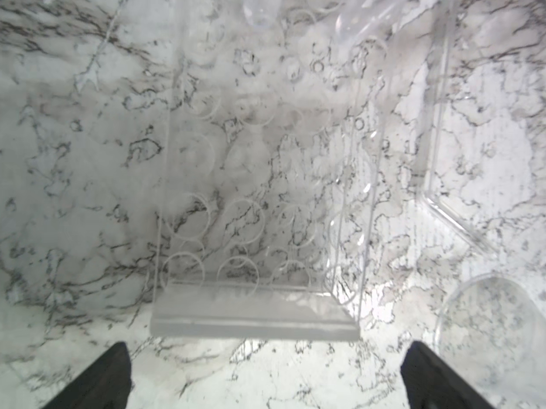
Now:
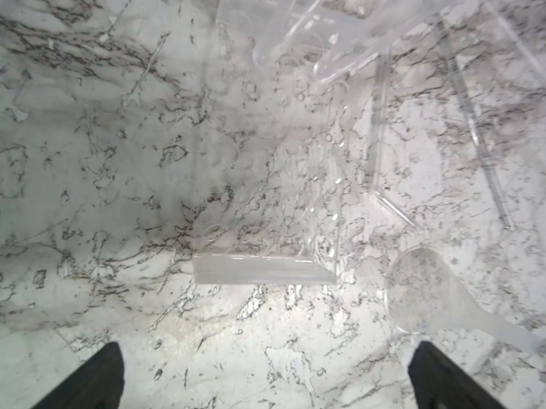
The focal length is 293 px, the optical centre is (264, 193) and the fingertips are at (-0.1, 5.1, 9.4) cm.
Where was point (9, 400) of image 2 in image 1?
out of view
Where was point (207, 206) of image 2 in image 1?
[189, 218]
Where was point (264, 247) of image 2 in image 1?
[266, 272]
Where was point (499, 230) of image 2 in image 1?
out of view
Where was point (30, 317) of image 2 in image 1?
out of view
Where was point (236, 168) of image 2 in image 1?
[226, 168]
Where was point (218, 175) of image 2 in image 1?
[203, 177]
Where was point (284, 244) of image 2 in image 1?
[293, 268]
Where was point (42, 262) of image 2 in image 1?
out of view
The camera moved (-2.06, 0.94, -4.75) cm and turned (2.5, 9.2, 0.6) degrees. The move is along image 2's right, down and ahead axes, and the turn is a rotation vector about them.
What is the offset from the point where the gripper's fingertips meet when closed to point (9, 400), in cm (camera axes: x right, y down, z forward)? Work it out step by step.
In image 1: out of view, so can't triangulate
Depth by eye: about 14.8 cm
Right of the camera: about -13.0 cm
Down from the camera: about 9.8 cm
Offset = (right, down, depth) - fingertips = (-13.0, 9.8, 14.8) - (-0.1, 5.1, 9.4) = (-12.9, 4.7, 5.4) cm
Between the fingers? no
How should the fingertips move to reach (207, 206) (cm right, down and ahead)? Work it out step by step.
In image 1: (189, 218)
Lens distortion: small
Corrected for the turn = (189, 218) rotated by (-2.5, -9.2, -0.6) degrees = (136, 234)
Disparity in x = 136 - 207 = -71 px
Pixels from centre = 136 - 264 = -128 px
Depth = (focal length * move right - pixels from centre * move ahead) / disparity = (293 * (-2.06) - (-128) * (-4.75)) / (-71) = (-603.58 - 608) / (-71) = -1211.58 / (-71) = 17.1 cm
Right of the camera = (x - centre x) * depth / focal length = (207 - 264) * 17.1 / 293 = -3.3 cm
Down from the camera = (y - centre y) * depth / focal length = (206 - 193) * 17.1 / 293 = 0.8 cm
Offset = (right, down, depth) - fingertips = (-3.3, 0.8, 17.1) - (-0.1, 5.1, 9.4) = (-3.2, -4.3, 7.7) cm
Between the fingers? no
